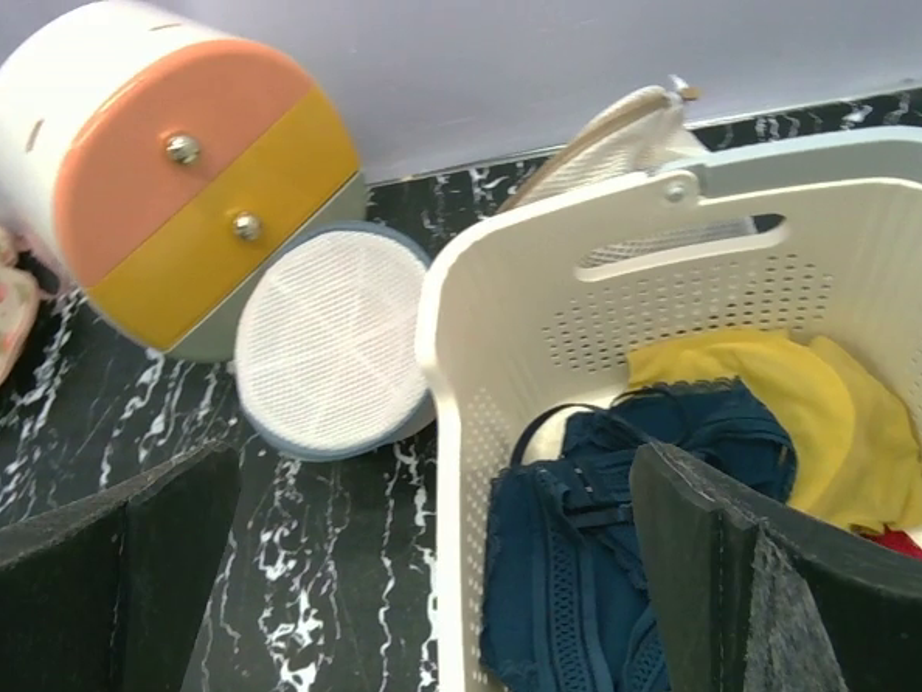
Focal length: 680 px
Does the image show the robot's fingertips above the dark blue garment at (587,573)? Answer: Yes.
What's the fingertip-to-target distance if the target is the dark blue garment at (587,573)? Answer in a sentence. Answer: It's 233 millimeters.
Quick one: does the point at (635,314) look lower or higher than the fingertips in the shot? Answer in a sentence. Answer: In the shot, the point at (635,314) appears higher than the fingertips.
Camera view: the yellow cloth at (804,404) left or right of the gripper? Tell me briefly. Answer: Right, I think.
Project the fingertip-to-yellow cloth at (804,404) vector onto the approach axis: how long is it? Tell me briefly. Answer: Approx. 156 millimeters.
